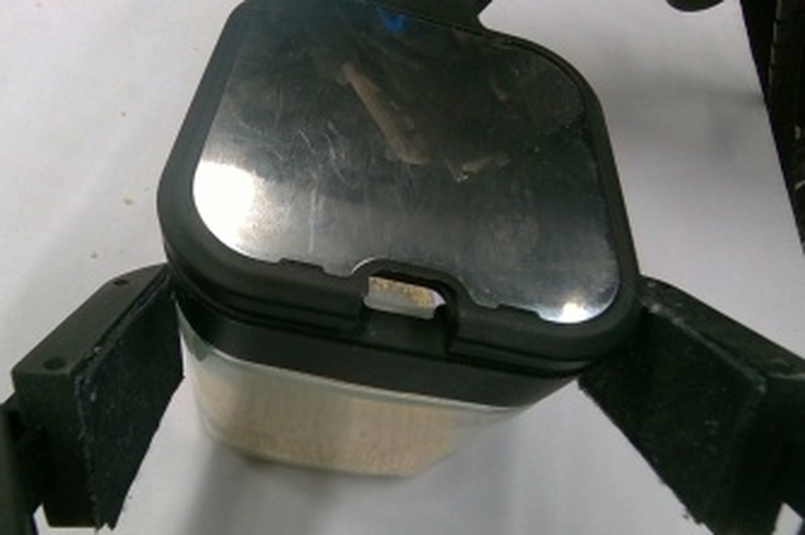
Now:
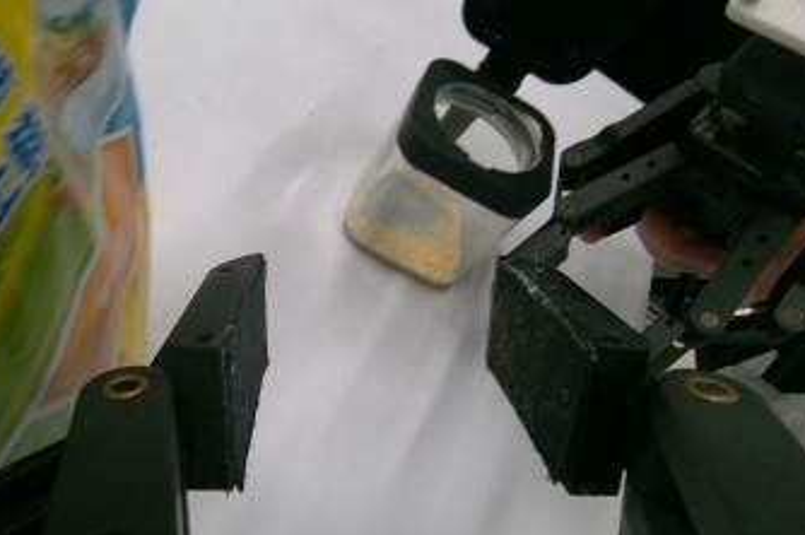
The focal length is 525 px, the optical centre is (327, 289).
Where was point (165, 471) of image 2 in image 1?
on the gripper
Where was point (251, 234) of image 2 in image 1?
hidden
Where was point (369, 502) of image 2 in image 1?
out of view
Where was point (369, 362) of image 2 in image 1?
out of view
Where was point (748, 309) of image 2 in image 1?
out of view
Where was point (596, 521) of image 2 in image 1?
out of view
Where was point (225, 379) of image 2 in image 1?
on the gripper
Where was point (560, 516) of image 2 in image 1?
out of view
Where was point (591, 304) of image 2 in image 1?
on the gripper
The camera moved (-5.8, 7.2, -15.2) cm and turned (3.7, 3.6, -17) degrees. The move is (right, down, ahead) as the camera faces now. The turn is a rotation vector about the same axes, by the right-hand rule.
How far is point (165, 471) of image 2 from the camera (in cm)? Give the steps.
Same point in image 1: it moves with the camera, so can't triangulate
Depth ≈ 5.7 cm
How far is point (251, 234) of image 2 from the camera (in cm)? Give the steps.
Same point in image 1: hidden, so can't triangulate
Depth ≈ 26.5 cm
